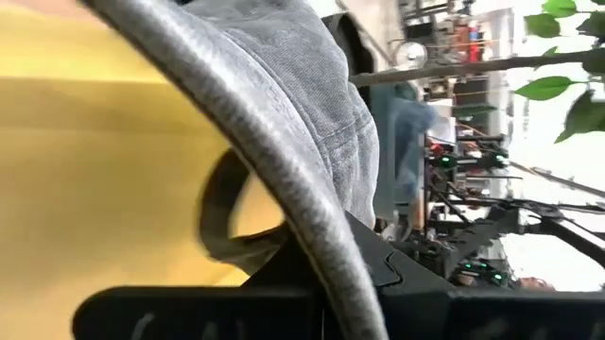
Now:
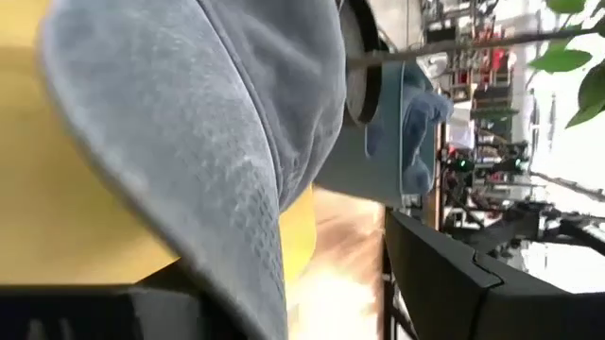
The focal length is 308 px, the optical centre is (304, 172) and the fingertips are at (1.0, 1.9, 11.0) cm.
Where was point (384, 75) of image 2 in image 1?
[372, 91]
